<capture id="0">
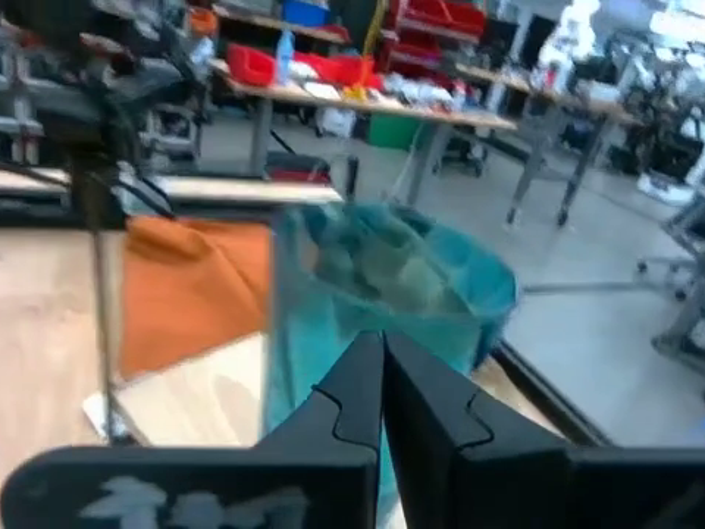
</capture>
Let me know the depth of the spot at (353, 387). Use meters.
About 0.07m
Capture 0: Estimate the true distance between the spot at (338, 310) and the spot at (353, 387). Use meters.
About 0.06m
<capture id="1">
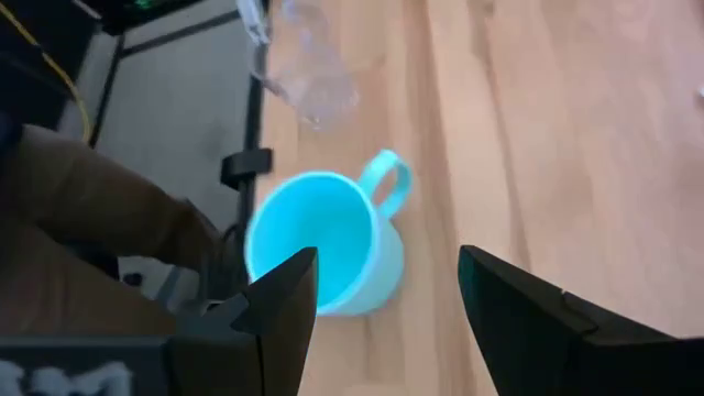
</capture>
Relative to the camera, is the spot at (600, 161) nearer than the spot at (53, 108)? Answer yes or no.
Yes
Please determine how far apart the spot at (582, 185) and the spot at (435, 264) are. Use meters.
About 0.12m
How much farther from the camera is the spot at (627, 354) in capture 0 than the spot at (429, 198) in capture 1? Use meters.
2.07m
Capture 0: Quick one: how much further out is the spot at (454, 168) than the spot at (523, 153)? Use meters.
About 1.04m
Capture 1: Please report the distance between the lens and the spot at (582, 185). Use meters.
About 0.24m
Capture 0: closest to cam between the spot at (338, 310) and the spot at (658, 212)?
The spot at (338, 310)
